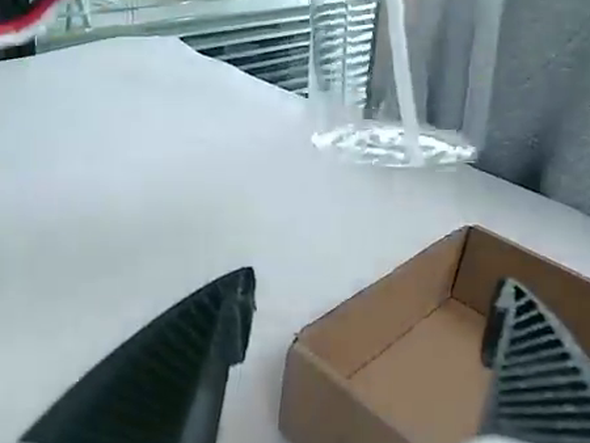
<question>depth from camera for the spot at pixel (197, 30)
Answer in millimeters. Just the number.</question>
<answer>1018</answer>
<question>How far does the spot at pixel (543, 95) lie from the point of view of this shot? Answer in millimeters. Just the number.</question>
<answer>481</answer>
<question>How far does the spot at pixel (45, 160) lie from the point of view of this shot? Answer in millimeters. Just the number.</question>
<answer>464</answer>
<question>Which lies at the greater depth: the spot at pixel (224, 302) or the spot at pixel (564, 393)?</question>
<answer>spot at pixel (224, 302)</answer>
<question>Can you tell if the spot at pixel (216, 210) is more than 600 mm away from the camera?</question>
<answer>No.</answer>
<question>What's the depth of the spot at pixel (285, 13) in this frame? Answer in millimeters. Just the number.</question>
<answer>1179</answer>
